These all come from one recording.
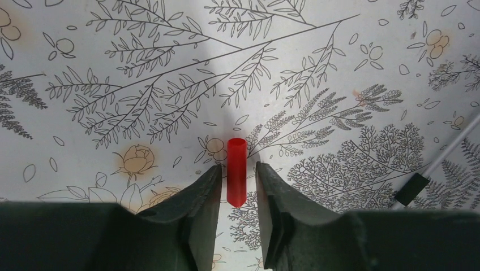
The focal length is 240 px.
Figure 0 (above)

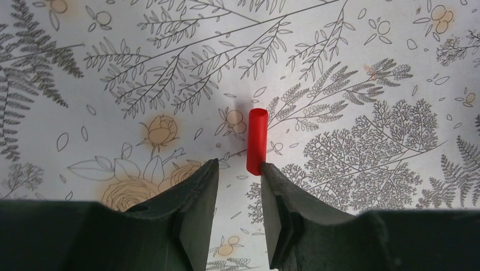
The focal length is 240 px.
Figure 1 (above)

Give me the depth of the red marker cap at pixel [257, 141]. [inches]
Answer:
~5.7 in.
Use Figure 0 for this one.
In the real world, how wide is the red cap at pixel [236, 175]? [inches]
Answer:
~0.4 in.
